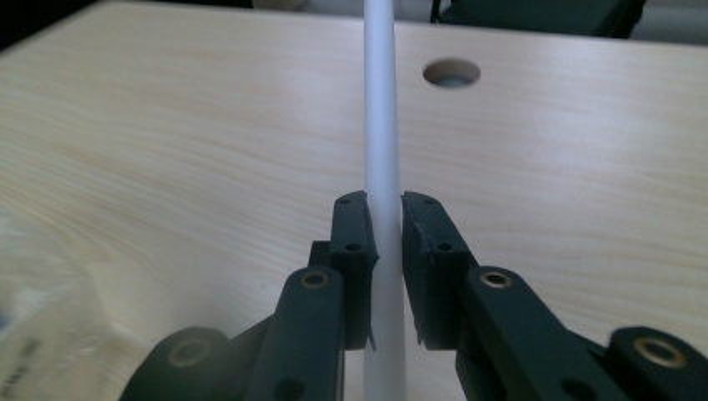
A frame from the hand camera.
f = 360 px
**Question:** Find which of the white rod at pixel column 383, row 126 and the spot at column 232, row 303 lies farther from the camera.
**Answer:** The spot at column 232, row 303.

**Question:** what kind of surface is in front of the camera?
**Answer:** it's a light wood-grain tabletop with a round hole in it.

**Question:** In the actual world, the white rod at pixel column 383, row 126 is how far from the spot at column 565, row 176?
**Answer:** 16.3 centimeters.

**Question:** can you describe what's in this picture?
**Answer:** a black two-fingered gripper is around a long white rod above a pale wood-grain table. there's a clear plastic bag off to the left and a round hole in the tabletop. something dark sits past the far edge of the table.

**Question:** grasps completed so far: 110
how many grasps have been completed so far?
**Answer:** 110 grasps have been completed so far.

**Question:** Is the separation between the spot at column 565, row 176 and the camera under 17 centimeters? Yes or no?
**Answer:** No.

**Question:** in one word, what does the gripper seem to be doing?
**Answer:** grasping

